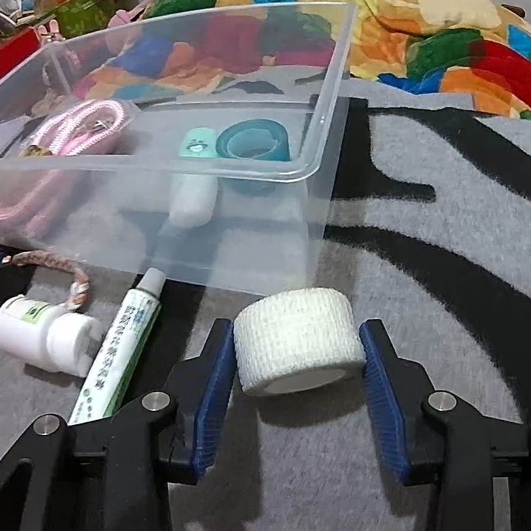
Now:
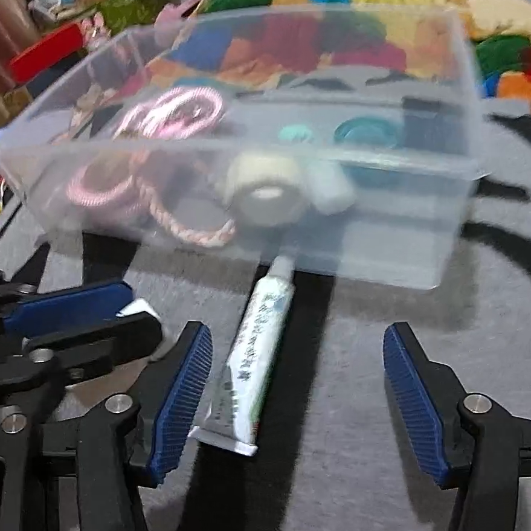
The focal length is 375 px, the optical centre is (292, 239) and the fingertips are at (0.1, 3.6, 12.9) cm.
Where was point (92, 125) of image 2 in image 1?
[20, 139]
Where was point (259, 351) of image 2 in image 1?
[115, 362]
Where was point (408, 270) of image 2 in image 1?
[276, 279]
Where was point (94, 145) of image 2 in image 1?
[1, 164]
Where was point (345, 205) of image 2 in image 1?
[205, 218]
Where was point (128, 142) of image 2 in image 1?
[29, 159]
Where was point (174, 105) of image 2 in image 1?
[79, 118]
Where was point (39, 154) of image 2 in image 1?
out of view
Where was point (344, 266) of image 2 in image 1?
[215, 277]
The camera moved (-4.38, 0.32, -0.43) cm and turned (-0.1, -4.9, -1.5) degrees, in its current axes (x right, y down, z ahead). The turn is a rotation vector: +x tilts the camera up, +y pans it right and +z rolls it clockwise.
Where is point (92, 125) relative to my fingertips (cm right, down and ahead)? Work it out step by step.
Same point in image 1: (20, 139)
Lens distortion: too large to triangulate
Estimated depth ≈ 24.2 cm
Right of the camera ≈ -15.0 cm
Down from the camera ≈ -8.5 cm
Offset = (right, down, depth) - fingertips = (-15.0, -8.5, 24.2) - (0.1, 3.6, 12.9) = (-15.1, -12.1, 11.3) cm
Between the fingers? no
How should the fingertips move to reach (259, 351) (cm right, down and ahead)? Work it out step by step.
Same point in image 1: (115, 362)
Lens distortion: too large to triangulate
Estimated depth ≈ 13.5 cm
Right of the camera ≈ -1.2 cm
Down from the camera ≈ 4.2 cm
Offset = (right, down, depth) - fingertips = (-1.2, 4.2, 13.5) - (0.1, 3.6, 12.9) = (-1.3, 0.6, 0.6) cm
Between the fingers? yes
